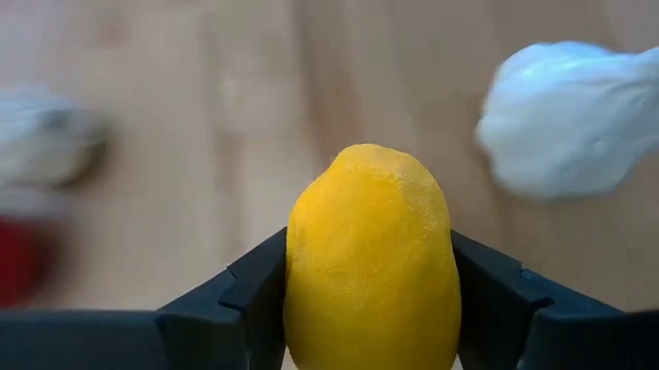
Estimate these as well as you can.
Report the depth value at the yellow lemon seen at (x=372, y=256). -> About 7.0 cm.
